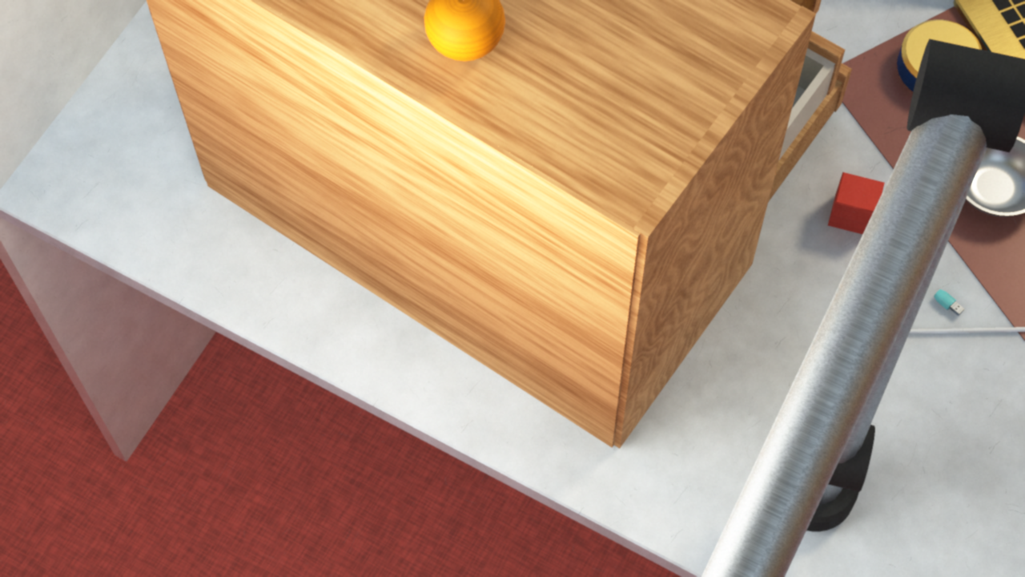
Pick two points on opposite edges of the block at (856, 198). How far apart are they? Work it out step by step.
Actual span: about 5.7 cm
Opposite edges: (849, 230), (862, 177)
Apparent span = sqrt((862 - 849)^2 + (230 - 177)^2) = 55 px
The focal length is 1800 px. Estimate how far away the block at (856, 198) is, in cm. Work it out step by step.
Depth = focal length * actual span / apparent span = 1800 * 5.7 / 55 = 186.5 cm
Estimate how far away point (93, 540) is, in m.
2.474
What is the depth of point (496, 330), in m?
1.681
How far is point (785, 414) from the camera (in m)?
1.134
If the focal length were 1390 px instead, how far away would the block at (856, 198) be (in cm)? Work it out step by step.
Depth = focal length * actual span / apparent span = 1390 * 5.7 / 55 = 144.1 cm
